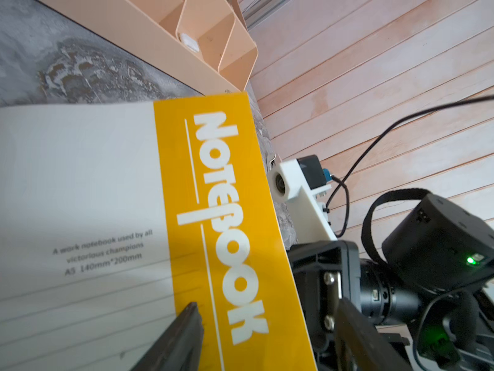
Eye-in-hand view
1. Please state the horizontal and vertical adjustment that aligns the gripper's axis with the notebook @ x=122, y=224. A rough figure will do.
7 centimeters to the left, 3 centimeters up
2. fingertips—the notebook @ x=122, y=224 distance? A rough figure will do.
~8 centimeters
